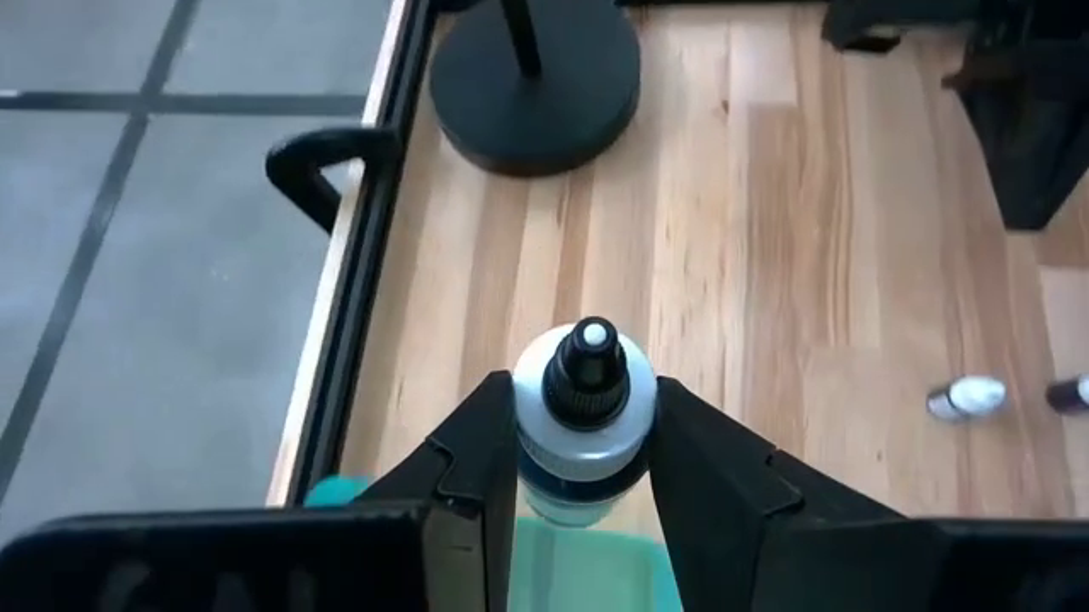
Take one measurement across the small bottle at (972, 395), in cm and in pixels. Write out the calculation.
Real size ≈ 4.1 cm
Edge pixels: (927, 404), (1004, 390)
Size in the image = √((1004 − 927)² + (404 − 390)²) = 78 px
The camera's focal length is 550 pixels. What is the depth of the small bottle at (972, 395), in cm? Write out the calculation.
Distance from the camera = focal length × real size ÷ size in the image = 550 × 4.1 ÷ 78 = 28.9 cm
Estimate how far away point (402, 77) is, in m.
0.413
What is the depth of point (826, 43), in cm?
38.7
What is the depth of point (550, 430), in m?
0.096
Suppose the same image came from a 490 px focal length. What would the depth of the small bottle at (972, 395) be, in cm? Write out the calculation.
Distance from the camera = focal length × real size ÷ size in the image = 490 × 4.1 ÷ 78 = 25.8 cm
